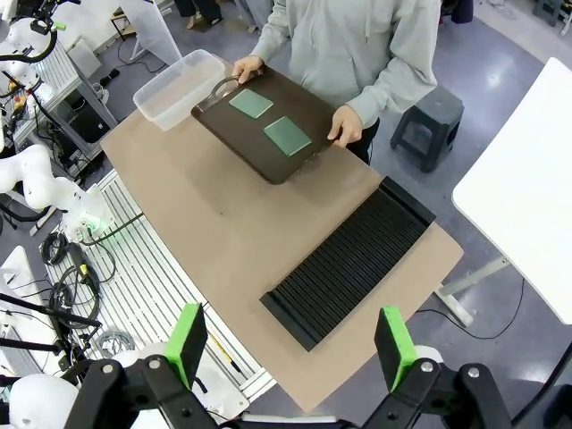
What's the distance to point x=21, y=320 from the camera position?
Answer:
96.8cm
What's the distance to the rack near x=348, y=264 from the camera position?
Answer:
80.2cm
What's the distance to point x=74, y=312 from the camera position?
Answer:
99.9cm
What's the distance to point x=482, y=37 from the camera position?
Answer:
226.2cm
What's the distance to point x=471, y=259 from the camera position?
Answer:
164.4cm
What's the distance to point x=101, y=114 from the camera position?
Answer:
189.8cm
